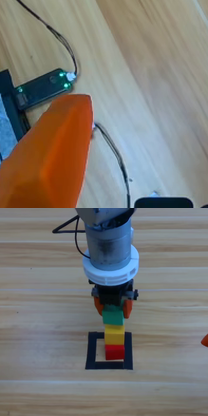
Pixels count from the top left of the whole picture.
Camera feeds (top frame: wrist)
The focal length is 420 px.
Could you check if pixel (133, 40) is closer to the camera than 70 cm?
Yes.
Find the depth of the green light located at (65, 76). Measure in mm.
Roughly 418 mm.
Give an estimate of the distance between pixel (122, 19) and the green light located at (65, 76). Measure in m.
Around 0.081 m.
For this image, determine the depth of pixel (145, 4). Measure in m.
0.418 m from the camera.
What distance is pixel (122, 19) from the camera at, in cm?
Somewhere near 42.1 cm.
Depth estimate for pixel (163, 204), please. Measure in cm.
8.3 cm or so.
